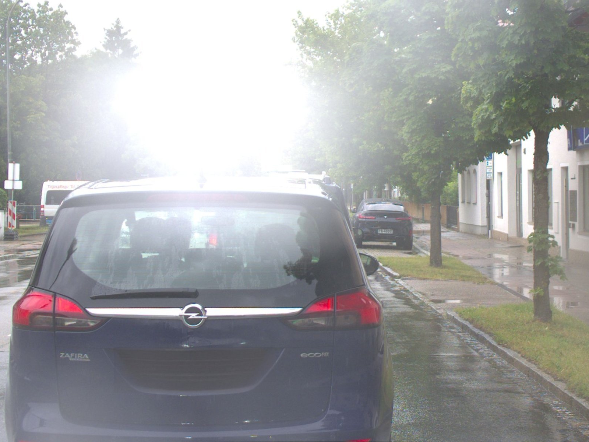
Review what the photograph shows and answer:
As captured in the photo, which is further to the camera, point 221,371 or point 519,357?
point 519,357

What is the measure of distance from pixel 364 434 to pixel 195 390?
736 mm

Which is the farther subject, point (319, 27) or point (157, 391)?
point (319, 27)

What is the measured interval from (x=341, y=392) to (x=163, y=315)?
2.67 feet

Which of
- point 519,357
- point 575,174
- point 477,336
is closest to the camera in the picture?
point 519,357

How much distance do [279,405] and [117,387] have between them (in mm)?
685

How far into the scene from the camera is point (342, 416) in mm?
5312

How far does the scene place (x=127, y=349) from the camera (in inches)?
211

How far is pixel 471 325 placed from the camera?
15.2m

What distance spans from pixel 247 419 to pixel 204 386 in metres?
0.24

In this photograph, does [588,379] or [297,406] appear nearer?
[297,406]

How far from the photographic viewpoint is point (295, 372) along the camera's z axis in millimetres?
5309

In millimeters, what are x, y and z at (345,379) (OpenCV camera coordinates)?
(214, 665, 5342)

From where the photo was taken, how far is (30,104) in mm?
54348

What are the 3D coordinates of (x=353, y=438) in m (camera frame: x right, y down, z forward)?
(0.25, 0.91, 5.29)

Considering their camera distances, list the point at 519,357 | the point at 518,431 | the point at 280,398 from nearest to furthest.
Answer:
the point at 280,398 → the point at 518,431 → the point at 519,357

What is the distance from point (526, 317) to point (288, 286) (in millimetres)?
10705

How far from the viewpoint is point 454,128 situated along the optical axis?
91.5ft

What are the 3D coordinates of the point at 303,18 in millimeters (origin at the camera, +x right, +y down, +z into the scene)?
(422, -8979, 56187)

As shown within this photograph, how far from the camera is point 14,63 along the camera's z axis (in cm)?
5596

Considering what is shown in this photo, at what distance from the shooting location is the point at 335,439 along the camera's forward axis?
5.38 meters

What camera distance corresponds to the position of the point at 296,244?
215 inches

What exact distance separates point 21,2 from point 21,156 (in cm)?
787
